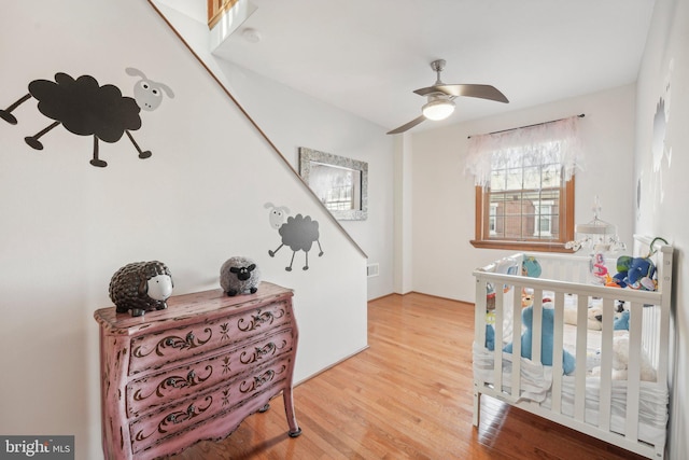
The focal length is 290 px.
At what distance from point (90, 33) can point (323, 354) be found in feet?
6.97

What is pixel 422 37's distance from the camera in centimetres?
203

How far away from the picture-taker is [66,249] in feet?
3.61

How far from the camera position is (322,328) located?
2.08 metres

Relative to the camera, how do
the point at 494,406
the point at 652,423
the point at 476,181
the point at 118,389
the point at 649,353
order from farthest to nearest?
1. the point at 476,181
2. the point at 494,406
3. the point at 649,353
4. the point at 652,423
5. the point at 118,389

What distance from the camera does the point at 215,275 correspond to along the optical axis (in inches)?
60.3

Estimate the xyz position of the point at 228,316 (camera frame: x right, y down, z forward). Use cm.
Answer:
(-50, 37, 122)

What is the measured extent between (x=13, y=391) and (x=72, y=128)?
97 cm

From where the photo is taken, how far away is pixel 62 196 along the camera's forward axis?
1091 mm

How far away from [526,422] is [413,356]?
34.7 inches

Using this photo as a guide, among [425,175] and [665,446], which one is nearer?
[665,446]

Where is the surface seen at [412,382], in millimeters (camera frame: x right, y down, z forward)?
(467, 1044, 1949)

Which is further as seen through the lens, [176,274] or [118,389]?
[176,274]

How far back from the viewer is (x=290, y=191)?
186cm

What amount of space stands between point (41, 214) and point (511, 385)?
7.17ft

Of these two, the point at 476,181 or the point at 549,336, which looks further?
the point at 476,181

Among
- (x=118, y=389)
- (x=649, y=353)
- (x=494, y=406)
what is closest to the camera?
(x=118, y=389)

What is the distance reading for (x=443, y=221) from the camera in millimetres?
4027

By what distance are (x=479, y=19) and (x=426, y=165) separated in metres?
2.38

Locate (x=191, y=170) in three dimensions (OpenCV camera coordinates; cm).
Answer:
(-77, -30, 142)

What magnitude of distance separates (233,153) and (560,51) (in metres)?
2.54

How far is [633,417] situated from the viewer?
3.83ft

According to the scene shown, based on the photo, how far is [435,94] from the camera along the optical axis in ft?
7.23
